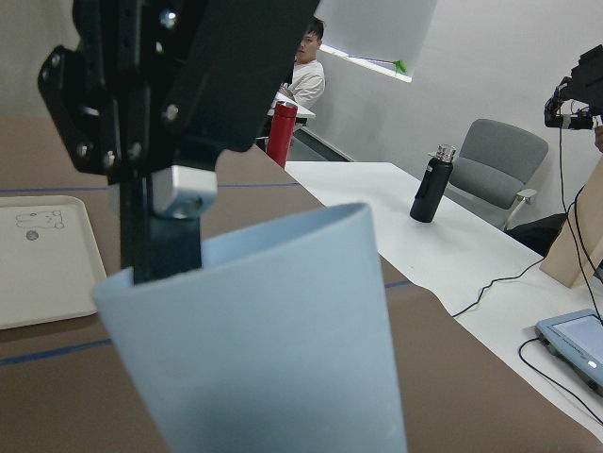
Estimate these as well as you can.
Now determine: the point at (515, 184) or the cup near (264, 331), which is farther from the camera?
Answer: The point at (515, 184)
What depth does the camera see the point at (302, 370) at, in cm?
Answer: 13.3 cm
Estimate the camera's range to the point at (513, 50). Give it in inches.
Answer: 96.6 in
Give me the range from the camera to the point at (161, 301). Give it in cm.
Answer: 12.0 cm
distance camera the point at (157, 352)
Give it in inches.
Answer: 5.0 in
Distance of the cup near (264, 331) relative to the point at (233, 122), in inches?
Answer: 2.6 in
